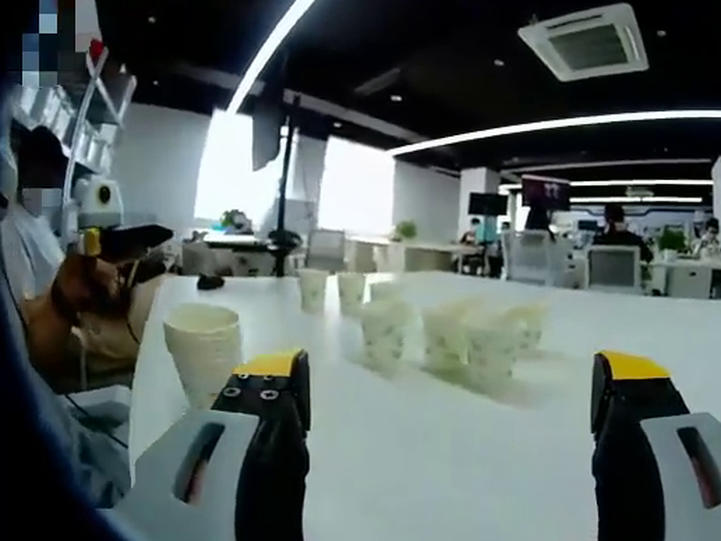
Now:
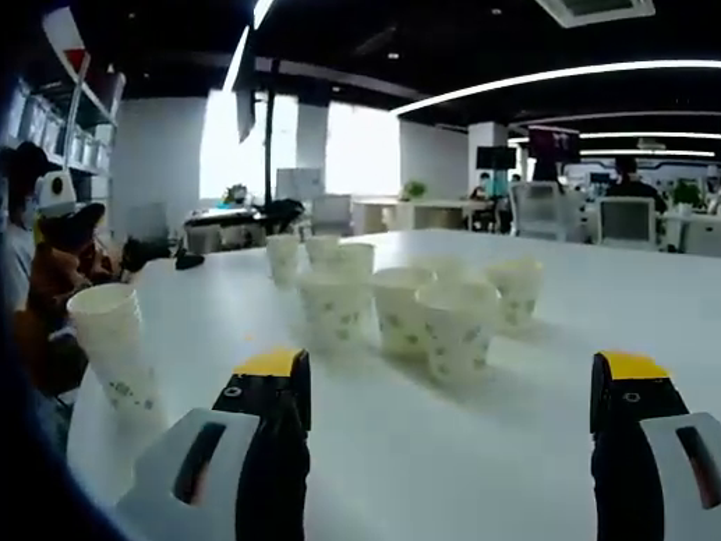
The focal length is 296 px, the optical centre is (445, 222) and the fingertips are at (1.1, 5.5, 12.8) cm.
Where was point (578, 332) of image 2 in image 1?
[570, 363]
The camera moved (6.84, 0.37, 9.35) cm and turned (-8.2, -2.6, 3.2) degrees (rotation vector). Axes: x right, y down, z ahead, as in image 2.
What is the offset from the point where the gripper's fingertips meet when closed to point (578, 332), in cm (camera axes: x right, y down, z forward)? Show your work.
Same point in image 1: (570, 363)
Lens distortion: too large to triangulate
Depth ≈ 32.1 cm
Right of the camera ≈ 16.3 cm
Down from the camera ≈ 13.6 cm
From the fingertips = (right, down, depth) - fingertips = (16.3, 13.6, 32.1) - (1.1, 5.5, 12.8) = (15.2, 8.1, 19.3) cm
Between the fingers? no
